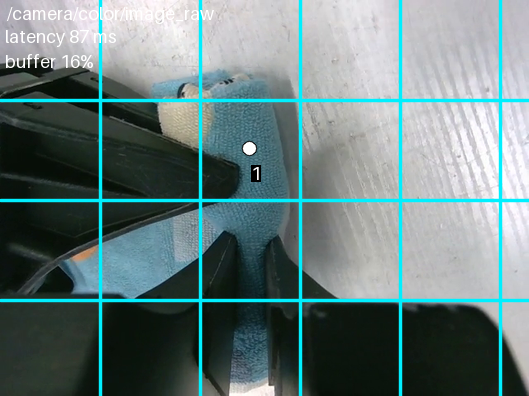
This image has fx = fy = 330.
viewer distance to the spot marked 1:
13 centimeters.
